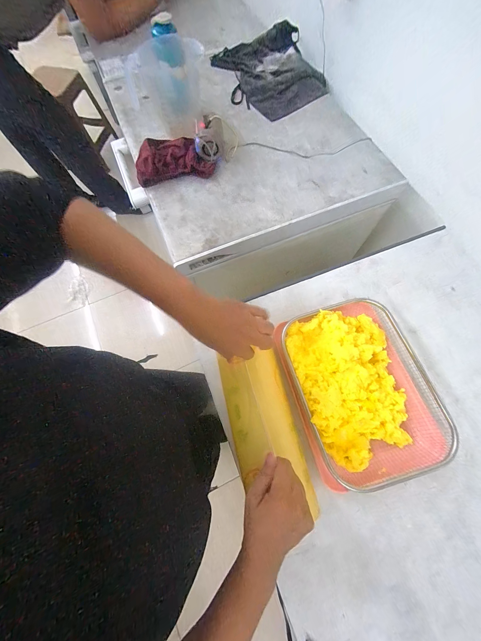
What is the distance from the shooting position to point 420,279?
1.785ft

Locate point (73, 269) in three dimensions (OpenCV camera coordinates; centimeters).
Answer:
(-102.2, -31.1, 145.7)

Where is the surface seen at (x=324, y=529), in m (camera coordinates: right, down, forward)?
(0.133, 0.332, 0.377)

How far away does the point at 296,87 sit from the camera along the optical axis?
747 mm

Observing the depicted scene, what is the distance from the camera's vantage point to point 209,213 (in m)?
0.619

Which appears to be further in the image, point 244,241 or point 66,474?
point 244,241

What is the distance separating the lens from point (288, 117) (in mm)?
754

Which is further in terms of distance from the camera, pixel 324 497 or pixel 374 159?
pixel 374 159

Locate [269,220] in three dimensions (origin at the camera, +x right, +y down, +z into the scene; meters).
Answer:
(0.074, -0.257, 0.608)

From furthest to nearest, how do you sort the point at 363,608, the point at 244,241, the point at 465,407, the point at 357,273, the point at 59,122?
the point at 59,122 > the point at 244,241 > the point at 357,273 > the point at 465,407 > the point at 363,608

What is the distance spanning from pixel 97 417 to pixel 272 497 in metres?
0.446

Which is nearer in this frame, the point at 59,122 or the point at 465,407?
the point at 465,407

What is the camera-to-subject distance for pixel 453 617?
334mm

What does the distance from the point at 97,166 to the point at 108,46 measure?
0.612 meters

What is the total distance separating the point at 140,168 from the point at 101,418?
65.1 cm

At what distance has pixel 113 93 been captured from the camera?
2.823 ft

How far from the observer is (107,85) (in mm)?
864

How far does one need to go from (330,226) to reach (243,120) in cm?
41.5

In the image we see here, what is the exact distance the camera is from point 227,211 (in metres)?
0.621

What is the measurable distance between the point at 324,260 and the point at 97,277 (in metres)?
1.361

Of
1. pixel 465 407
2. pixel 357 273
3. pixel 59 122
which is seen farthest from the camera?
pixel 59 122

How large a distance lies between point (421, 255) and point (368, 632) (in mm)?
686

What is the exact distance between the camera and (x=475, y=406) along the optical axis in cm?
43.3
